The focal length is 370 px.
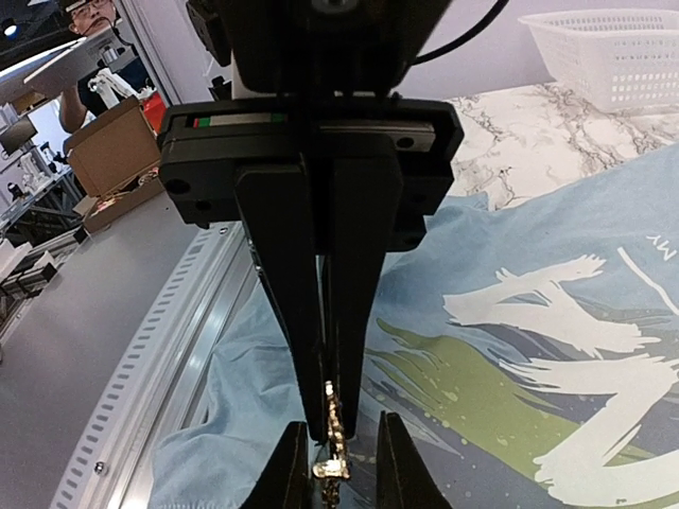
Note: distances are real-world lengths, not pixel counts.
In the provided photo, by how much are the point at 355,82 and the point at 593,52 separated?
1.273 feet

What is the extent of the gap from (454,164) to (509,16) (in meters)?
0.354

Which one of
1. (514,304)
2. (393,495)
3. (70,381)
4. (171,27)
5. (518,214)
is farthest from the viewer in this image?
(171,27)

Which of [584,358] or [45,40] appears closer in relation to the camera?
[584,358]

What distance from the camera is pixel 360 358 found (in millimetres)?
96

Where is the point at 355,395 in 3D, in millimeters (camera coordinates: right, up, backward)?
(7, -40, -96)

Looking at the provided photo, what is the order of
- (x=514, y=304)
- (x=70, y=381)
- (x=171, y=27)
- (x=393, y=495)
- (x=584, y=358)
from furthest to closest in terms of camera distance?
1. (x=171, y=27)
2. (x=70, y=381)
3. (x=514, y=304)
4. (x=584, y=358)
5. (x=393, y=495)

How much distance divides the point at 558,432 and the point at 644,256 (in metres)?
0.138

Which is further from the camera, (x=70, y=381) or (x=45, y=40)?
(x=45, y=40)

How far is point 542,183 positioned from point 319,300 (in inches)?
10.76

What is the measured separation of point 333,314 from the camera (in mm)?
96

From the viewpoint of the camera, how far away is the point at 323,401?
0.093 m

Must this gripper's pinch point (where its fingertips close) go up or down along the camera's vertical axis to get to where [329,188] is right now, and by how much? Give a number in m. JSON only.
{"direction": "up", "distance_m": 0.069}

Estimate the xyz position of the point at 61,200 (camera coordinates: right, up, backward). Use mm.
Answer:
(-2596, 485, -2837)

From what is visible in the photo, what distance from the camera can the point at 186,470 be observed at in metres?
0.158

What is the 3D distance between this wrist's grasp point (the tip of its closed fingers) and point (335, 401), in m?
0.011

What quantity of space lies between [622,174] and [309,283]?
300 mm

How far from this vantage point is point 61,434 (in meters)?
0.236

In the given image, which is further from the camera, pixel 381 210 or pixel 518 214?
pixel 518 214

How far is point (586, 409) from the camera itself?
0.438ft

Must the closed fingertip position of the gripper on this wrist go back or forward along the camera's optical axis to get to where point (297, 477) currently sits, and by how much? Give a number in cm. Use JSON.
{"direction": "back", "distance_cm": 2.6}

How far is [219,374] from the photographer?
0.226 metres

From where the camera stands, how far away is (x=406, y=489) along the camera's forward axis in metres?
0.062

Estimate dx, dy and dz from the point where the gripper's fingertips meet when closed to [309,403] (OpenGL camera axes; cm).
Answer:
(-0.7, 1.0, 0.0)

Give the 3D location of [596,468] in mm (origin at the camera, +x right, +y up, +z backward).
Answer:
(116, -95, -111)

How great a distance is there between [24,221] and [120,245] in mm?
3011

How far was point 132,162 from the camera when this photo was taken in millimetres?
695
